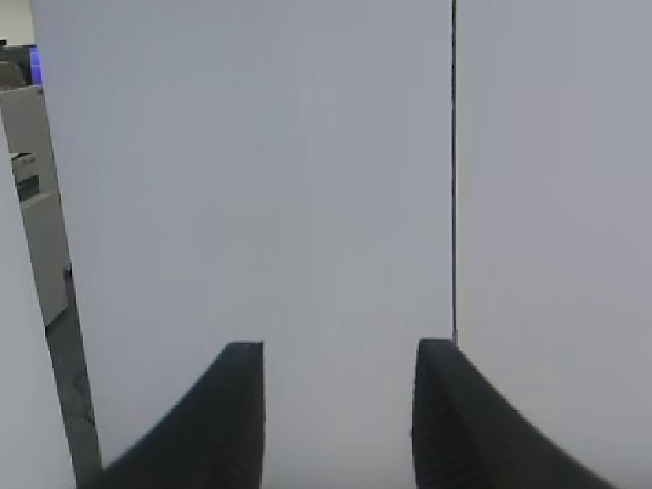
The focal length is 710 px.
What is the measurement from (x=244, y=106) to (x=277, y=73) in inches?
1.59

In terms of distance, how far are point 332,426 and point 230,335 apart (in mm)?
136

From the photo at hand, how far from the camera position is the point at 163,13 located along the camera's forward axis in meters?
0.585

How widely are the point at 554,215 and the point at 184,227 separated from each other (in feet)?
1.077

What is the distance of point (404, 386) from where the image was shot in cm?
68.3

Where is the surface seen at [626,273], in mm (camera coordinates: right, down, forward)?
(264, 25, 622)

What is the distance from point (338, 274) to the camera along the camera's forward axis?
649mm

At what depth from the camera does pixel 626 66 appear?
22.12 inches

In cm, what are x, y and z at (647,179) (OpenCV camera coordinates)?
(27.0, -5.4, 59.2)

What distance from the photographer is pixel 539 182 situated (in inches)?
23.68

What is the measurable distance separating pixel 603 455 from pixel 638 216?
24.4cm

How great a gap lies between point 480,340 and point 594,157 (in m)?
0.195

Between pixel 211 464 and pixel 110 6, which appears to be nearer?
pixel 211 464

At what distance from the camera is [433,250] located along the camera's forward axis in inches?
24.88

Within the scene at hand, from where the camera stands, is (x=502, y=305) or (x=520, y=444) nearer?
(x=520, y=444)

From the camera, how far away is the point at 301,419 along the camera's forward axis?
2.319ft

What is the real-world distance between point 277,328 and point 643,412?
0.352 m

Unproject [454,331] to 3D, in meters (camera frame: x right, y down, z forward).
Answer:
(0.119, 0.080, 0.658)

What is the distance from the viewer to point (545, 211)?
0.610 metres

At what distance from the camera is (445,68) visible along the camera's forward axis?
1.895 feet

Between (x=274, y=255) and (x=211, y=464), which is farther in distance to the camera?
(x=274, y=255)
